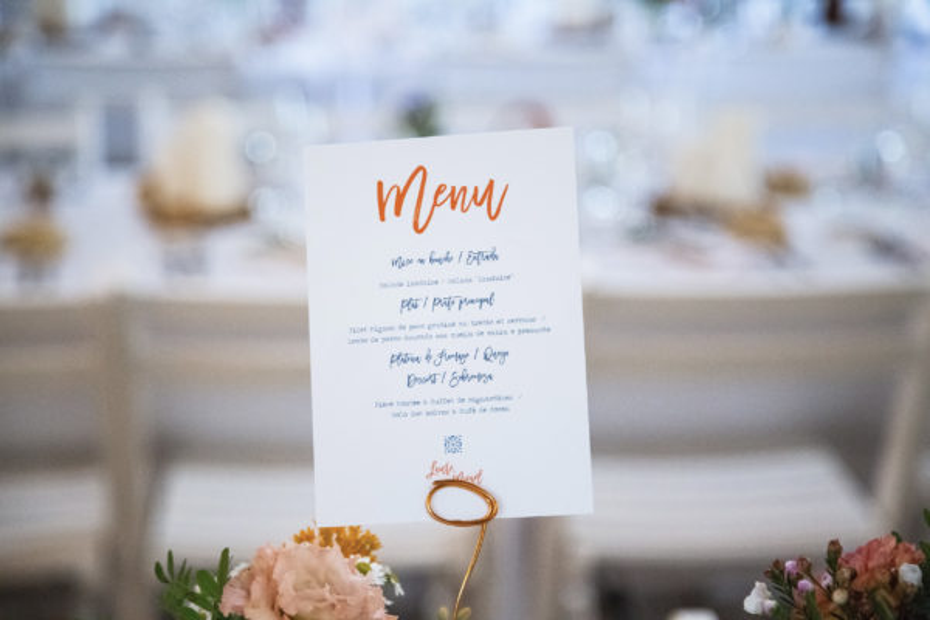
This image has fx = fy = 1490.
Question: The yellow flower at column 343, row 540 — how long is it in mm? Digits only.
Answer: 46

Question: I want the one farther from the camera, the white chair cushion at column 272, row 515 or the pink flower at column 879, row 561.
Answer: white chair cushion

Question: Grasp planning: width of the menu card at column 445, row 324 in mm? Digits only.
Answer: 149

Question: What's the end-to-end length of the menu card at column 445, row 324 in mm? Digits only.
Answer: 209

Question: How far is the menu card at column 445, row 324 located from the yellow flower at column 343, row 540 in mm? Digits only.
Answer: 130

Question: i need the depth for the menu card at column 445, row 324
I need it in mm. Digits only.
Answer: 820

